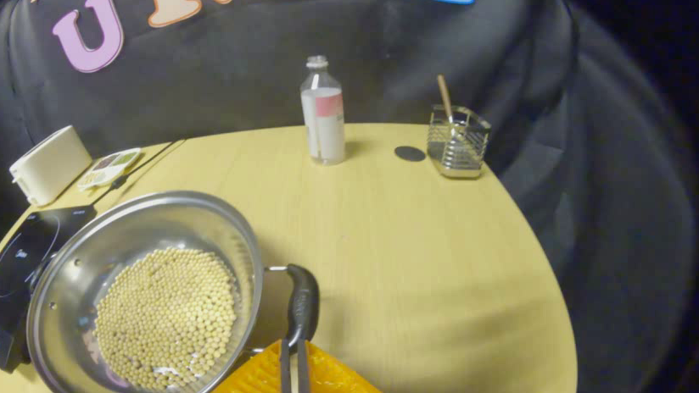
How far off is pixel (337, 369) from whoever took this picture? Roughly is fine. 100 mm
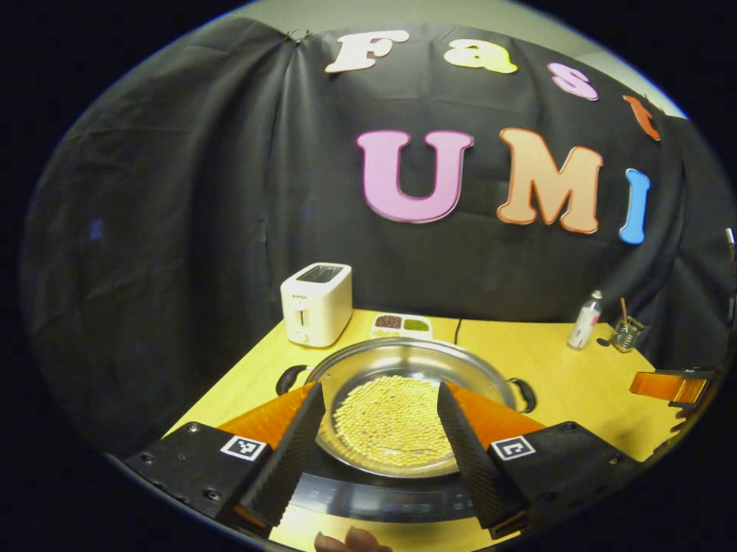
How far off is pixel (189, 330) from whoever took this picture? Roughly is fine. 479 mm
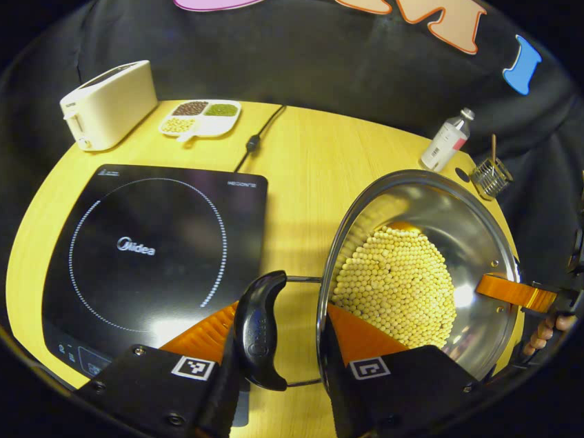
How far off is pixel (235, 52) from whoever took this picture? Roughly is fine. 341 mm
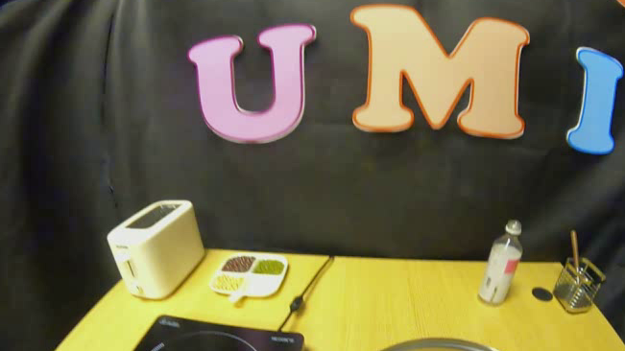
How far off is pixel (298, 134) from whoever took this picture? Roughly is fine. 630 mm
